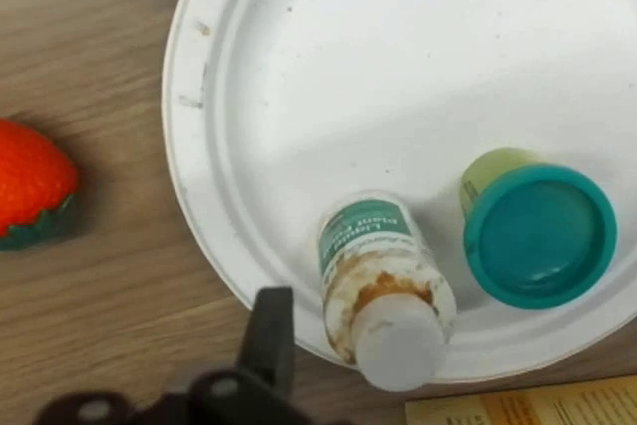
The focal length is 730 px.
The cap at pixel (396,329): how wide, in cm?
Roughly 2.6 centimeters.
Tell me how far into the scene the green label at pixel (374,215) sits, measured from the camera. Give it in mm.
Roughly 263 millimeters.
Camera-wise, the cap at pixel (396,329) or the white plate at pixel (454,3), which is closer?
The cap.
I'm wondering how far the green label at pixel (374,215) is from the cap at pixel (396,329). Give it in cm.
Roughly 6.6 centimeters.
